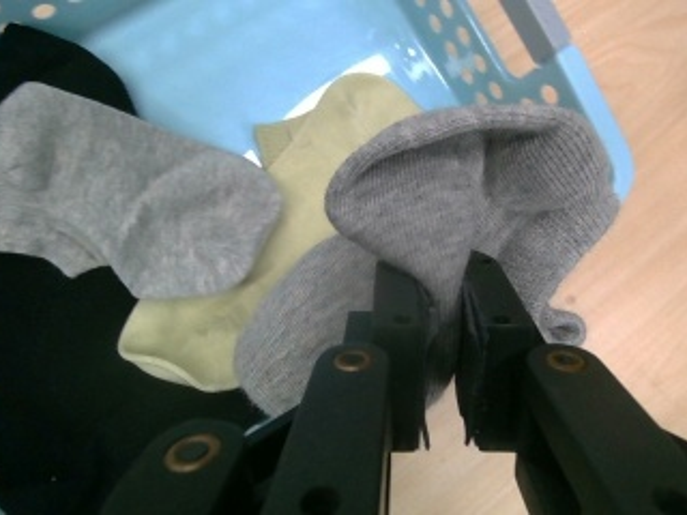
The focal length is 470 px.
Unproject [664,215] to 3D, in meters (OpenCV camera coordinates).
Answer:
(0.203, -0.027, 0.275)

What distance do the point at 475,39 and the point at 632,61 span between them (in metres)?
0.129

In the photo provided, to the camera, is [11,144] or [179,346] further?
[179,346]

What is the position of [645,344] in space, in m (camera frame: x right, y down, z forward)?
(0.191, 0.055, 0.277)

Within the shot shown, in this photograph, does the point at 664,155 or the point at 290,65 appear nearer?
the point at 290,65

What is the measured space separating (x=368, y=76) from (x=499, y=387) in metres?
0.200

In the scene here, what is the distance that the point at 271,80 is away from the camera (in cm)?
24.2

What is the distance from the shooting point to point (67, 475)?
0.212m

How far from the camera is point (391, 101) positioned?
0.242 m

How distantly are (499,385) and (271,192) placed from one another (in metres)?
0.164

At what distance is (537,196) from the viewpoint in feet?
0.356

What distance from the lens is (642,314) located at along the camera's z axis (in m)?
0.276

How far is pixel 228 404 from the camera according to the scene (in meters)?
0.231

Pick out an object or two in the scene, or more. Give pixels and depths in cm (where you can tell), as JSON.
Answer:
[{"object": "pale yellow-green sock", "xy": [305, 183], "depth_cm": 23.7}, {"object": "grey sock", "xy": [471, 202]}]

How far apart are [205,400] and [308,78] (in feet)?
0.554

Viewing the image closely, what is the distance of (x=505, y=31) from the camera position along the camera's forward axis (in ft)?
0.842

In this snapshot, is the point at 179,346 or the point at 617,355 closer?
the point at 179,346

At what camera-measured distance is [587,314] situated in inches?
10.67
